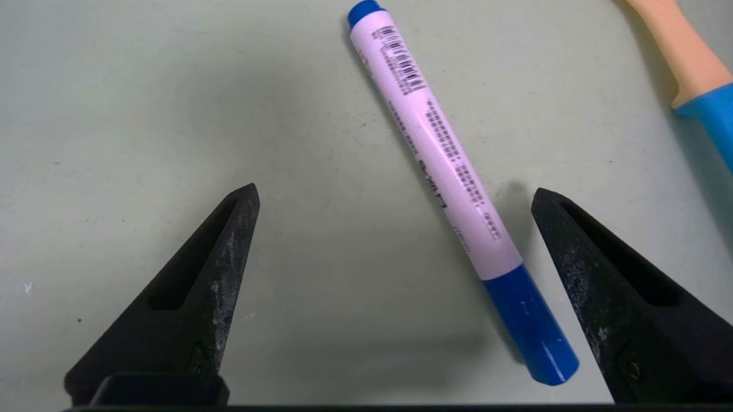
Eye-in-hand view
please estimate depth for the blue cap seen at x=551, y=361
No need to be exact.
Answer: 12cm from the camera.
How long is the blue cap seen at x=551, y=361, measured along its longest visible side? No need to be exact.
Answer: 4cm.
